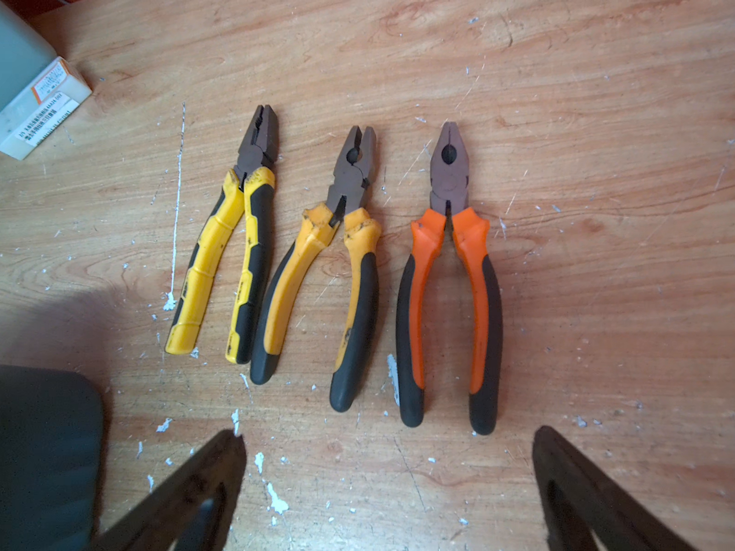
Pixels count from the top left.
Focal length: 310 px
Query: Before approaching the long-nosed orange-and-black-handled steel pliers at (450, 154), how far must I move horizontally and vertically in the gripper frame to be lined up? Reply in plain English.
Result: Move the gripper 3.9 centimeters to the right and 6.2 centimeters up.
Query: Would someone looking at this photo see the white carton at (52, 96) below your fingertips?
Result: No.
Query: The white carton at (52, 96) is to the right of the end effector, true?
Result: No
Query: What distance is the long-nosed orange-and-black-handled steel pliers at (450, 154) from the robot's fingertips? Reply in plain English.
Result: About 15.7 centimeters straight-line.
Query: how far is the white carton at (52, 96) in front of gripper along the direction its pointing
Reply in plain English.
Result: Estimated 27.5 centimeters.
